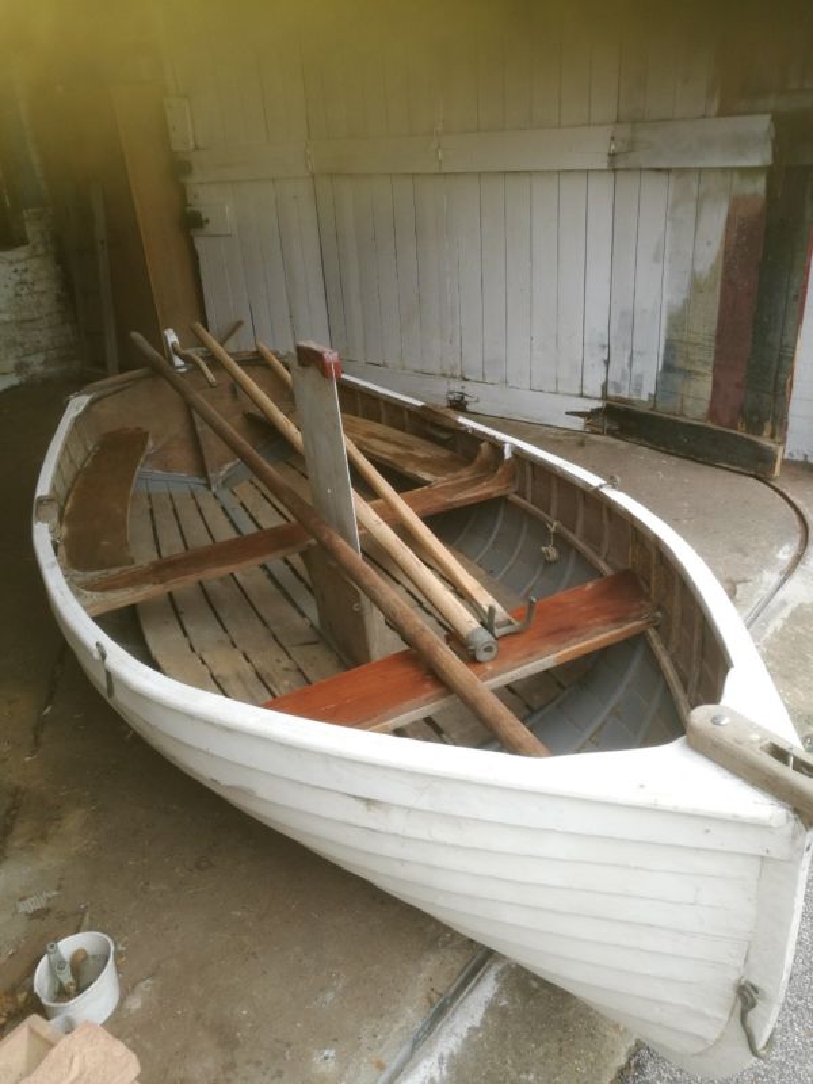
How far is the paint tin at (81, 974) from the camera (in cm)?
188.3
